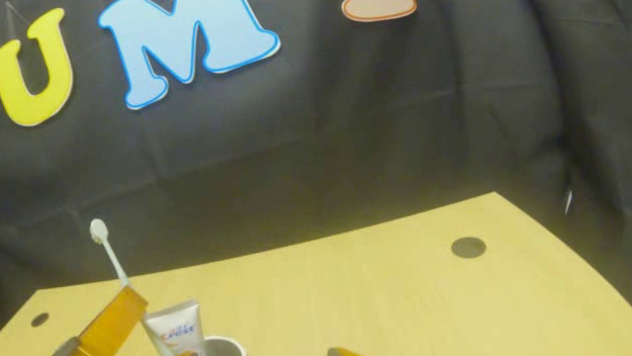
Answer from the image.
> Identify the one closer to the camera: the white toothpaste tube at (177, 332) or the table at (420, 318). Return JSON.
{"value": "white toothpaste tube"}
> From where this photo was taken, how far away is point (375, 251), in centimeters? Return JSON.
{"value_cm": 47}
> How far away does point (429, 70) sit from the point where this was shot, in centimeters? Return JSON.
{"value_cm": 57}
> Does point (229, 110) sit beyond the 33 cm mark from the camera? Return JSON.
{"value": true}
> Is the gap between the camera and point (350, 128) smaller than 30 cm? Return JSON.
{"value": false}
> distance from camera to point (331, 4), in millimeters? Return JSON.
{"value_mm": 524}
